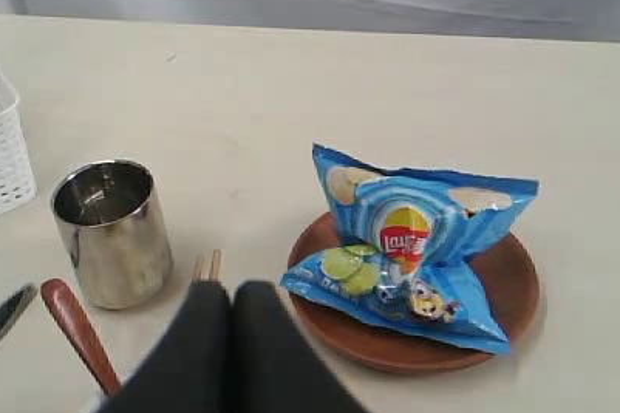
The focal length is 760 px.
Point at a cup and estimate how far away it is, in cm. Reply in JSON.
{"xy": [105, 204], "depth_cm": 52.3}
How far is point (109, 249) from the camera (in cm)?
46.6
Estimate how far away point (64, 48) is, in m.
0.83
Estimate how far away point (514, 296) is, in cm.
44.7
